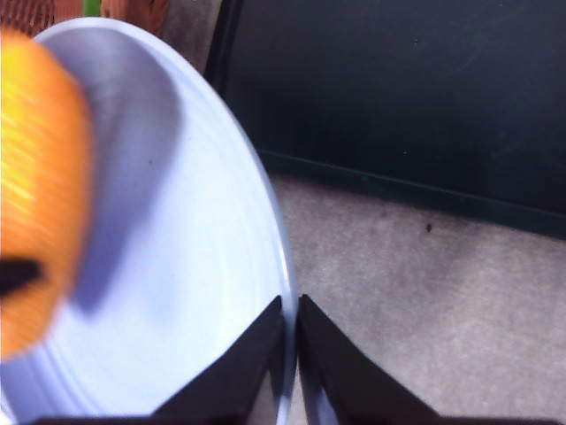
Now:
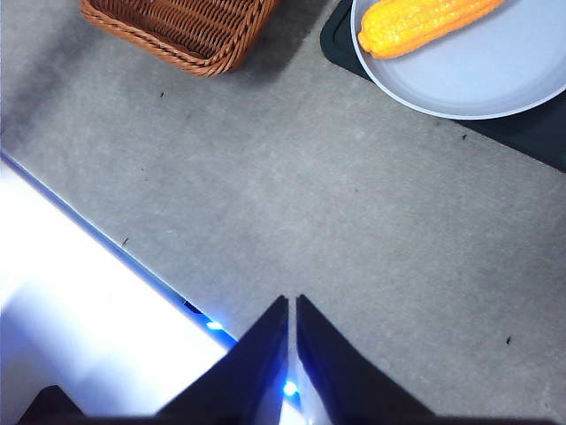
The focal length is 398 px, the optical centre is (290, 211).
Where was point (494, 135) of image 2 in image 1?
[476, 217]
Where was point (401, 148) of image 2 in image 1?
[340, 267]
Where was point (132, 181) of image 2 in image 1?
hidden
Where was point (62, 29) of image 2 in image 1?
out of view
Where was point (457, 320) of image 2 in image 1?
out of view
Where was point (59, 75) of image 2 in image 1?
out of view
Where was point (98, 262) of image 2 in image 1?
out of view
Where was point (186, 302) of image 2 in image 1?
out of view
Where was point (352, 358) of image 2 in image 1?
on the gripper
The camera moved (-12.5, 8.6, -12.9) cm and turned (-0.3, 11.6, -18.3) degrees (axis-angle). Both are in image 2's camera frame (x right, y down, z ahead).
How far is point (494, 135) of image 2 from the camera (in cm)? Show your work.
In image 1: (476, 217)
Lens distortion: small
Without the rotation = (476, 217) rotated by (0.3, -11.6, 18.3) degrees = (376, 257)
Disparity in y = 257 - 135 = 122 px
Pixels from centre = 257 - 211 = 46 px
Depth = (focal length * move down - pixels from centre * move ahead) / disparity = (398 * 8.6 - 46 * (-12.9)) / 122 = (3422.8 - (-593.4)) / 122 = 4016.2 / 122 = 32.9 cm
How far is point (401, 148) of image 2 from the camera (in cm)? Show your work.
In image 1: (340, 267)
Lens distortion: small
Without the rotation = (340, 267) rotated by (0.3, -11.6, 18.3) degrees = (241, 265)
Disparity in x = 241 - 401 = -160 px
Pixels from centre = 241 - 290 = -49 px
Depth = (focal length * move right - pixels from centre * move ahead) / disparity = (398 * (-12.5) - (-49) * (-12.9)) / (-160) = (-4975 - 632.1) / (-160) = -5607.1 / (-160) = 35.0 cm
